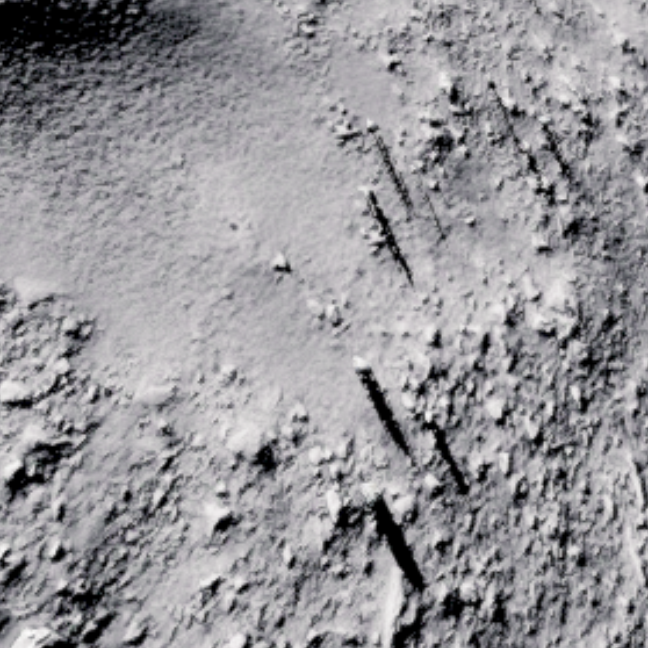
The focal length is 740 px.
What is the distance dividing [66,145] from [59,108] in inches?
4.3

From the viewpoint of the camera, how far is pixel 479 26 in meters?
3.06

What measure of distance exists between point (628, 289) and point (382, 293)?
1248 mm

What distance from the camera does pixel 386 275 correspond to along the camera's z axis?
7.60ft

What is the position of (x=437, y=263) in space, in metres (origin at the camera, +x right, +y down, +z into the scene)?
(0.36, -0.21, 2.46)

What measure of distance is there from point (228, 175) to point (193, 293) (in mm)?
384

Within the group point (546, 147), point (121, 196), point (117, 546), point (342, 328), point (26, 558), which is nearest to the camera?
point (26, 558)

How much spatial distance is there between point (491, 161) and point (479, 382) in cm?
88

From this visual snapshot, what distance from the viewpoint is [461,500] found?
7.34 ft

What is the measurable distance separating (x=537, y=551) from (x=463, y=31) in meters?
1.91

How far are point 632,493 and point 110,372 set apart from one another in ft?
5.85

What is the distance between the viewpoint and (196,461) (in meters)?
1.79

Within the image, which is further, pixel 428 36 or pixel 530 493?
pixel 428 36

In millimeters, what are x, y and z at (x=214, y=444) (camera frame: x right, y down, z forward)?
(-265, 266, 1829)

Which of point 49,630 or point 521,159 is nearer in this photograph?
point 49,630

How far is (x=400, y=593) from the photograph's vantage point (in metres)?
2.04

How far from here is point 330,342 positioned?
2.12 metres

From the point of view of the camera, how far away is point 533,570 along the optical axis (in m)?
2.32

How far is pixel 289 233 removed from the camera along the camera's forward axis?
2.13 metres

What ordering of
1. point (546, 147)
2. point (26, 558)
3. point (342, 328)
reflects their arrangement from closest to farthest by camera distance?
point (26, 558)
point (342, 328)
point (546, 147)

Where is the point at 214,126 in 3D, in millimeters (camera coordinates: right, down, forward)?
(-318, -576, 2079)

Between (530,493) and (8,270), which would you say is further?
(530,493)

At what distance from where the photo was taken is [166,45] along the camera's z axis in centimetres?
205
